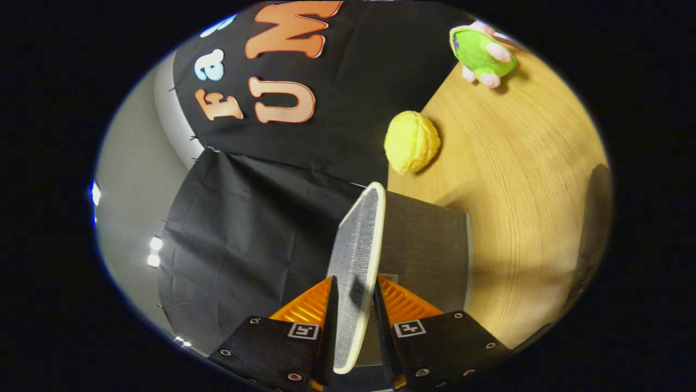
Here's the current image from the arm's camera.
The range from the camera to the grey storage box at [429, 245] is 7.1 inches.
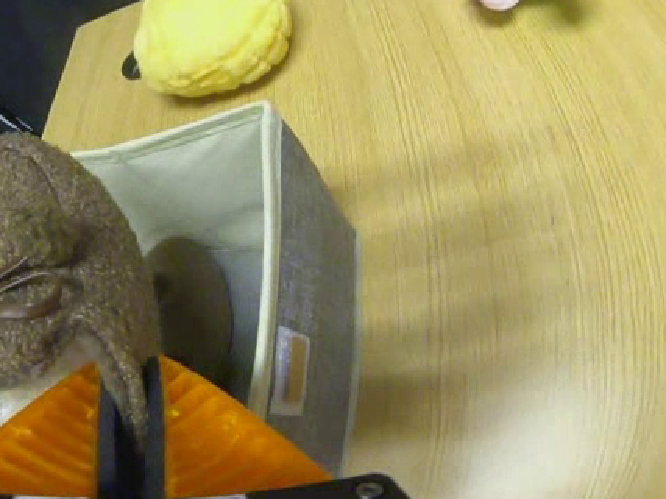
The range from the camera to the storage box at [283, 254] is 8.4 inches.
